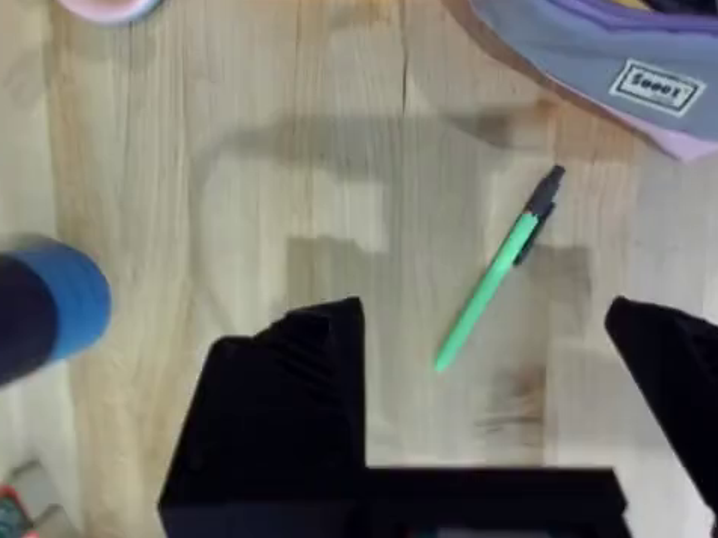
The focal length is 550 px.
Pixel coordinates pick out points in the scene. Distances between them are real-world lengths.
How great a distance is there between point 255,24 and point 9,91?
0.167 m

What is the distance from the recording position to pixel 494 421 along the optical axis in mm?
356

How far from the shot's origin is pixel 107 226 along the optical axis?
36.2 centimetres

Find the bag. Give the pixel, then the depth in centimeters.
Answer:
[638, 65], 26.5 centimeters

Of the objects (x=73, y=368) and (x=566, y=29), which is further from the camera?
(x=73, y=368)

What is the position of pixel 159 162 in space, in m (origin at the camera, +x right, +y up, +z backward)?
(-0.128, 0.069, -0.353)

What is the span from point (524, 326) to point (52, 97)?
0.335 meters

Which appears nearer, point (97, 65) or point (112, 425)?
point (97, 65)

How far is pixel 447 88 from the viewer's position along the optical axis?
33.2 centimetres

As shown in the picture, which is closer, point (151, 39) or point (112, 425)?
point (151, 39)

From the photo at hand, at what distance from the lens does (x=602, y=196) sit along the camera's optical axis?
33.3cm

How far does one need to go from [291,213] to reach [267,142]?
0.047 metres

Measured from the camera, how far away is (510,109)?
0.331 metres

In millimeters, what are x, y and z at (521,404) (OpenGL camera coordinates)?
(105, -88, -353)

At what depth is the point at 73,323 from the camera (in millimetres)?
330

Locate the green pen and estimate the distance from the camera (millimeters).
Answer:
(492,272), 336 millimeters

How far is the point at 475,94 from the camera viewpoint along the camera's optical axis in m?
0.331

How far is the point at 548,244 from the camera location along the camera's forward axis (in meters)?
0.339

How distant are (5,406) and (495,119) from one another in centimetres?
38.5
